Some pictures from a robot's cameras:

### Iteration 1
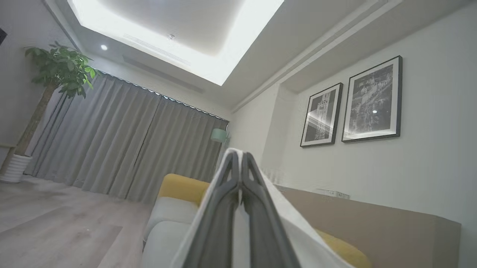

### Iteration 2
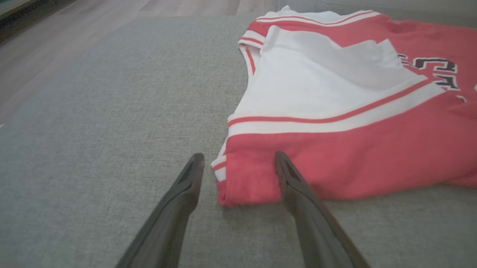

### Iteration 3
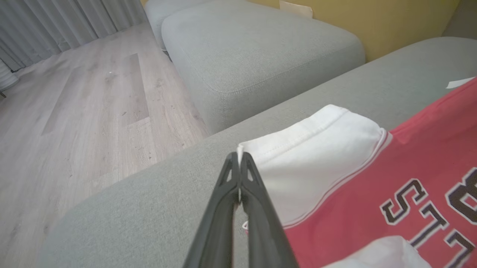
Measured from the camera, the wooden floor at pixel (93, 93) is 1.42 m away.
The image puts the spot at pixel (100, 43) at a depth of 2.46 m.
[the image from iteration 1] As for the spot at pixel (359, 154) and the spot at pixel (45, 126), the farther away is the spot at pixel (45, 126).
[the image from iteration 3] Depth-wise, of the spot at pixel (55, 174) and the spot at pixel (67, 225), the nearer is the spot at pixel (67, 225).
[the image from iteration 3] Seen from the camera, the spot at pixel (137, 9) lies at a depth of 2.70 m.
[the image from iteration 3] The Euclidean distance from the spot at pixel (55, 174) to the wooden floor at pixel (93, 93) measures 0.81 m.
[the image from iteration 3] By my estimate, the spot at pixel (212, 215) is 0.07 m from the camera.
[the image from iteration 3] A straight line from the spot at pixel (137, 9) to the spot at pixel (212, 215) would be 3.69 m long.
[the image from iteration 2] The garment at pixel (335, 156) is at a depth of 0.10 m.
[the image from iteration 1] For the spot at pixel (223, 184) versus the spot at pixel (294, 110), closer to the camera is the spot at pixel (223, 184).
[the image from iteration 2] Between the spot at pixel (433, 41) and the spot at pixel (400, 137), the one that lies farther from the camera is the spot at pixel (433, 41).
